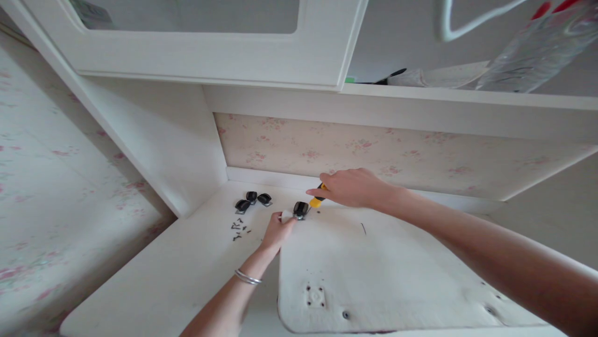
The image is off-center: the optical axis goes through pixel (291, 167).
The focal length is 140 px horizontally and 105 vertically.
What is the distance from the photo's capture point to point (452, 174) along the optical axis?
22.74 inches

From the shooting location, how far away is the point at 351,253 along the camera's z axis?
1.124ft

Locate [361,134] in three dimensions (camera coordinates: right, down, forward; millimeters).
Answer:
(246, -155, 507)

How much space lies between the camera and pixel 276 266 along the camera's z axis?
311mm

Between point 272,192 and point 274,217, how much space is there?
23.9 centimetres

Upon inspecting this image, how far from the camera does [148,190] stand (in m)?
0.46

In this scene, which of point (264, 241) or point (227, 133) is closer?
point (264, 241)

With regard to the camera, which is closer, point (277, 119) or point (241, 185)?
point (277, 119)

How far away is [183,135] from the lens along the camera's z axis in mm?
415

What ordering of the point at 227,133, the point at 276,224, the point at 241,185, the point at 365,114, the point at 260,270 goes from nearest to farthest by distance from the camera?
the point at 260,270
the point at 276,224
the point at 365,114
the point at 227,133
the point at 241,185

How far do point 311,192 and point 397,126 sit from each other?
42.8 cm

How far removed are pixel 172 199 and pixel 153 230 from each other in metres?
0.22

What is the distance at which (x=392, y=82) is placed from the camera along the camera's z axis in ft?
0.88

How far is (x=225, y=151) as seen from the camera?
26.30 inches

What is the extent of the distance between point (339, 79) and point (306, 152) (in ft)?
1.42

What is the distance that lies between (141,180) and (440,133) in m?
0.96

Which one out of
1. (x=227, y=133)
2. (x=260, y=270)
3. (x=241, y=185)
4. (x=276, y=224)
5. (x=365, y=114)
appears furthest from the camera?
(x=241, y=185)

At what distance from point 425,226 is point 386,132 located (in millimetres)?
441

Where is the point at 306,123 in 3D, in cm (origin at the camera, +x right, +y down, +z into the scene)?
(5.3, -20.7, 50.8)

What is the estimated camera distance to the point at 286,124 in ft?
1.71

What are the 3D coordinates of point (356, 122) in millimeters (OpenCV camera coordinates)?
(215, -199, 479)

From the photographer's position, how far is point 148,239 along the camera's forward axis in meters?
0.50

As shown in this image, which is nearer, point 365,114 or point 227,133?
point 365,114
